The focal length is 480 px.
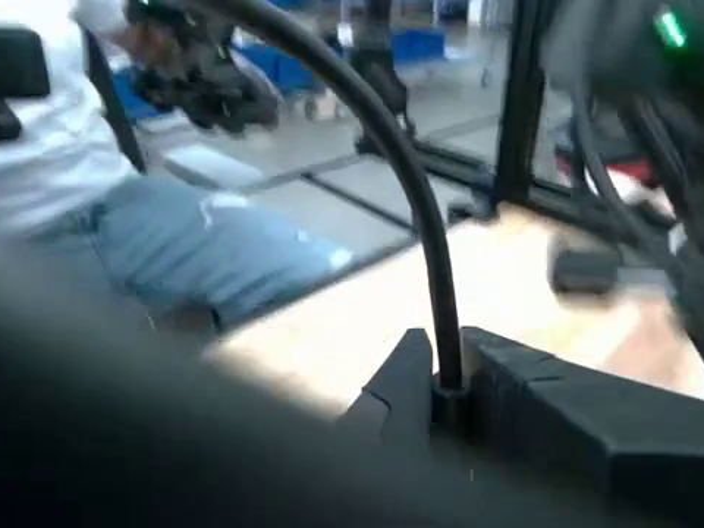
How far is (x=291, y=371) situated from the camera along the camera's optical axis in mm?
337

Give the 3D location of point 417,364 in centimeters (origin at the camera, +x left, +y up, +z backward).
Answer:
(-1.2, -1.8, -8.3)

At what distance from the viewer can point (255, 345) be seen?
14.31 inches

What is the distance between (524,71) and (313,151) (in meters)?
2.592

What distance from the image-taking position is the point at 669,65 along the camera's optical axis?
7.17 inches

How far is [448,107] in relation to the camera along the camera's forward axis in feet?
11.990

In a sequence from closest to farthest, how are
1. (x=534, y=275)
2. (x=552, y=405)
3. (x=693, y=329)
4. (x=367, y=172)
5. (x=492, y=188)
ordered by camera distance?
(x=552, y=405)
(x=693, y=329)
(x=534, y=275)
(x=492, y=188)
(x=367, y=172)

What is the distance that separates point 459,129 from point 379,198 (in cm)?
118.7

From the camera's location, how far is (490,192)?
1.827 ft

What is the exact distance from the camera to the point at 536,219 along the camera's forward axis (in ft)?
1.718

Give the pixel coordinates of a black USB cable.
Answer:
[418, 220]

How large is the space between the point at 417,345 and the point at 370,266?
14.30 inches

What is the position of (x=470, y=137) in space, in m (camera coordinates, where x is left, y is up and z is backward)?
(-0.764, 0.817, -3.011)

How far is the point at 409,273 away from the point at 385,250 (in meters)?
0.051

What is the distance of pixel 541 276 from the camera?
0.425 meters

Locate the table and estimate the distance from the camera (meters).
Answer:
(500, 286), 0.415 meters

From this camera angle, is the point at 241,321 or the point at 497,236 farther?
the point at 497,236

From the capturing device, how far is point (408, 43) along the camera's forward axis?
12.956 feet
